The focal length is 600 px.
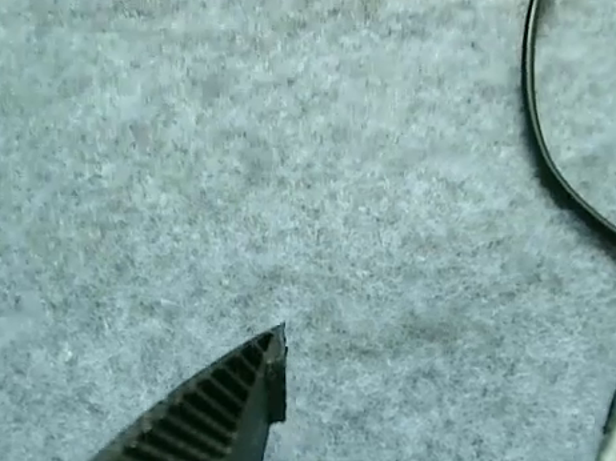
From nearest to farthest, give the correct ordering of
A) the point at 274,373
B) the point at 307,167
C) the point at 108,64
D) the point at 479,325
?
the point at 274,373, the point at 479,325, the point at 307,167, the point at 108,64

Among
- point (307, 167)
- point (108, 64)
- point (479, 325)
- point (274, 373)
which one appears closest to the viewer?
point (274, 373)

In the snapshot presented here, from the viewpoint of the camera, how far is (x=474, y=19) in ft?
0.565

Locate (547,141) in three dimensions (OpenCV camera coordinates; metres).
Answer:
(0.062, -0.023, 0.158)

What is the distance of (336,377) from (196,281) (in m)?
0.046

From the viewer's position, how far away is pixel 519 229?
15.2 centimetres

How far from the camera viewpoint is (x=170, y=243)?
0.167 meters

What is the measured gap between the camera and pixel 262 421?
11.5cm

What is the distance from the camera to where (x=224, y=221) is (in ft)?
0.544

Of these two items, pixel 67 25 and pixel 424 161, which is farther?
pixel 67 25

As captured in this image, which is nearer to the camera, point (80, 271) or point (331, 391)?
point (331, 391)

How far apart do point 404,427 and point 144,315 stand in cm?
7.4

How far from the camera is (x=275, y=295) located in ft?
0.515

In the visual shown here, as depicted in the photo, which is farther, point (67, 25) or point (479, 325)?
point (67, 25)

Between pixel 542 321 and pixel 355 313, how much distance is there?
0.149ft

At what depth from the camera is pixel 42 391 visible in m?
0.161

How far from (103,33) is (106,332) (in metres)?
0.094

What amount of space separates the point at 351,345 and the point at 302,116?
66 mm

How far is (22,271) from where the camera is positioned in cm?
17.3

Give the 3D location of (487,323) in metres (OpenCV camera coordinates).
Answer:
(0.044, 0.023, 0.146)

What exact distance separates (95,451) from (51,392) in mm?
20

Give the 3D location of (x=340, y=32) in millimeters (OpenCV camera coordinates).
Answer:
(10, -57, 178)

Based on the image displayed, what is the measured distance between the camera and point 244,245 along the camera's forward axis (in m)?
0.163
